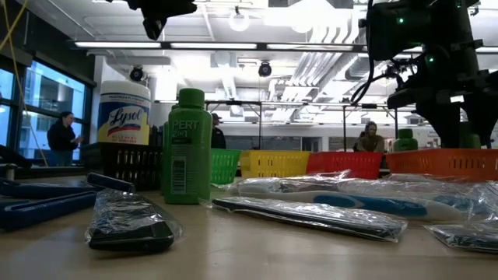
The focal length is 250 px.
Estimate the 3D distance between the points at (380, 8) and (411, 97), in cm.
13.1
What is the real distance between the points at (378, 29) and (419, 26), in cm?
4.9
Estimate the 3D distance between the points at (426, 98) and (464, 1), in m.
0.153
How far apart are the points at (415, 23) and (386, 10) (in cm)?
4.3
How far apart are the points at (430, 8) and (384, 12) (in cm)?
6.9
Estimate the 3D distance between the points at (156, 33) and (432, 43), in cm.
44.0
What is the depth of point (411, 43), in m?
0.346
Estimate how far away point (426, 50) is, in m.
0.367
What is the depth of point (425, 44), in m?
0.368
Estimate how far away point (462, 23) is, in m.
0.337
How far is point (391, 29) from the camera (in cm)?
32.9
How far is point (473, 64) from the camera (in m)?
0.337
